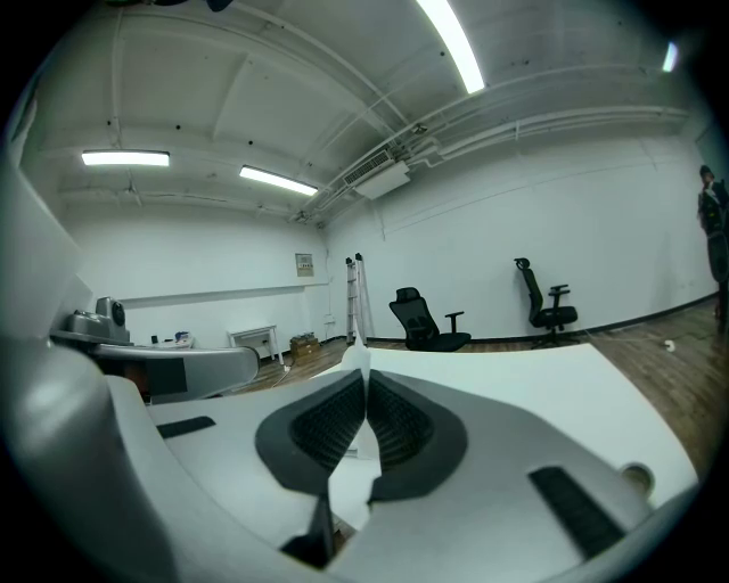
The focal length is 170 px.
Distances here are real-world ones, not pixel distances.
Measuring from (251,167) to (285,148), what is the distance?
0.79 metres

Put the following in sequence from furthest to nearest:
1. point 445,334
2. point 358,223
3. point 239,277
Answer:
point 358,223, point 239,277, point 445,334

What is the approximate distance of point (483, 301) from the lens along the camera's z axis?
7.186 feet

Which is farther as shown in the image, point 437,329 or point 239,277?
point 239,277

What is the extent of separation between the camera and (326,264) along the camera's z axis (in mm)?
4377

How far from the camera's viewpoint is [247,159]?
2.04 metres

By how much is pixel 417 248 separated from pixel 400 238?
0.40 m

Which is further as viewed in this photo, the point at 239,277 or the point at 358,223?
the point at 358,223

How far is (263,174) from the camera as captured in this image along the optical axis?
185.0cm

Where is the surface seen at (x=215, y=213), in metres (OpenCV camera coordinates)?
(-2.813, -1.396, 2.493)

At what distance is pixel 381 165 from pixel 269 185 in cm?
209.0

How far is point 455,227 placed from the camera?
2.38 metres

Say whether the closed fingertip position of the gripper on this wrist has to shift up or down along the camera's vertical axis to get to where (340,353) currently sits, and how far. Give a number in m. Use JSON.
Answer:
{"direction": "down", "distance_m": 1.180}

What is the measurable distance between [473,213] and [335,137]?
2188mm

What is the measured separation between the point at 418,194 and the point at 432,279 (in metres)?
1.51

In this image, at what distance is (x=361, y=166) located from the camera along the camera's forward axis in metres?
2.32

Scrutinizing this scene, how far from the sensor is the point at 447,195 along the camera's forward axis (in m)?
2.40

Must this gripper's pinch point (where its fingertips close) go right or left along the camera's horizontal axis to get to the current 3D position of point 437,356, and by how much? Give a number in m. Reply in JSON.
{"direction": "right", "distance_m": 0.278}

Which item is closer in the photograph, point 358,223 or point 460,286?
point 460,286

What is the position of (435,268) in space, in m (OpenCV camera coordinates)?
(1.134, -0.311, 2.643)

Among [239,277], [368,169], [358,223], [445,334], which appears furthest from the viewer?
[358,223]

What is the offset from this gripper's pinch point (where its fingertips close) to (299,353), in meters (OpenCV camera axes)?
(-1.322, 1.278, 3.106)

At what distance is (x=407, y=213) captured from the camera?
2.89 metres

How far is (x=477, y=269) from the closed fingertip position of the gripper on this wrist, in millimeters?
2687

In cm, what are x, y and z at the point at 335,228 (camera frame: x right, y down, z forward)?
(-74.1, -148.1, 414.2)

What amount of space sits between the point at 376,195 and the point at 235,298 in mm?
3249

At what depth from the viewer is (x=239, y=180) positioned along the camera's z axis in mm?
2329
